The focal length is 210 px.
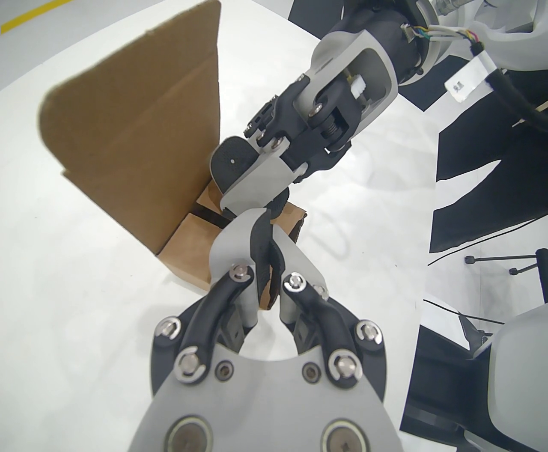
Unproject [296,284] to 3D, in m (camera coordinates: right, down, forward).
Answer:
(0.013, 0.024, 0.085)

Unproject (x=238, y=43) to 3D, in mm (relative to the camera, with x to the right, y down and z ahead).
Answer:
(-49, -318, 338)

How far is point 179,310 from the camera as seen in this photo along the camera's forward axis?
0.188 m

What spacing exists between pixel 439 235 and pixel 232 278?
0.904 meters

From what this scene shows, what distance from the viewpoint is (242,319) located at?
8.8cm

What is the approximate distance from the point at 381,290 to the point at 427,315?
674 millimetres

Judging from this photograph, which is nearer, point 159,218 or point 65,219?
point 159,218

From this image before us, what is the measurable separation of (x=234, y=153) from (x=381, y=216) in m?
0.254

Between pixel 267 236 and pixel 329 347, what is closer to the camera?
pixel 329 347

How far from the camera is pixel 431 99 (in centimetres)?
83.0

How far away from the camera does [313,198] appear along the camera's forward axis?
0.897 ft

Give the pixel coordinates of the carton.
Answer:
[128, 128]

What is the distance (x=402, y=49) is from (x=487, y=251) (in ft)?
6.669

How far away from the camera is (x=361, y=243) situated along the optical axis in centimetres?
27.1

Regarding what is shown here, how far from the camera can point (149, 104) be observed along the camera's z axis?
66 millimetres

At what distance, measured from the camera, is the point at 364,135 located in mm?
348

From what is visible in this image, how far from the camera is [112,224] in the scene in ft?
0.644
